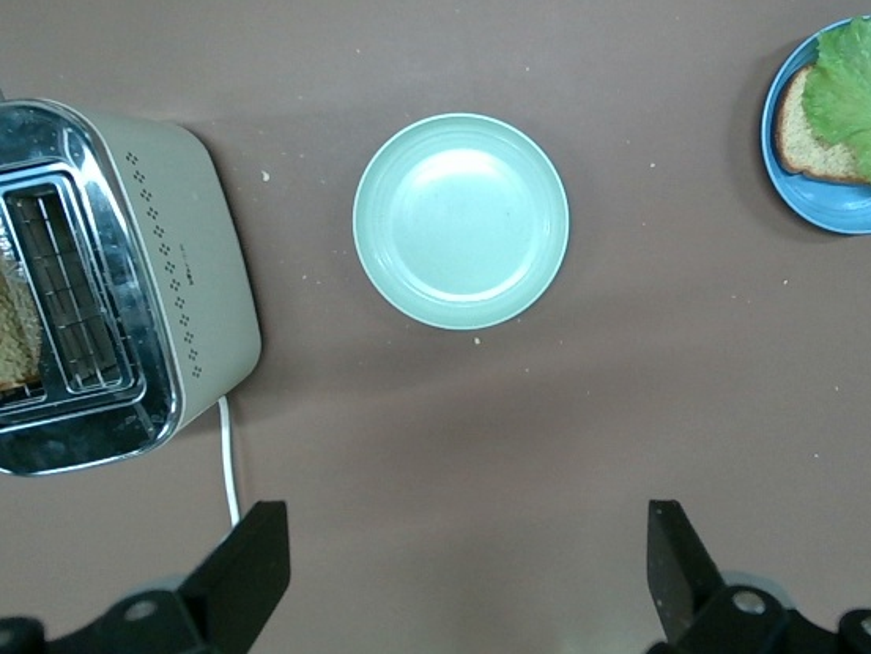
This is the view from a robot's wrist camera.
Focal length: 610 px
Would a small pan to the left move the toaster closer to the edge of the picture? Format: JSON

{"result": "no"}

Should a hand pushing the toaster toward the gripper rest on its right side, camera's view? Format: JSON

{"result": "no"}

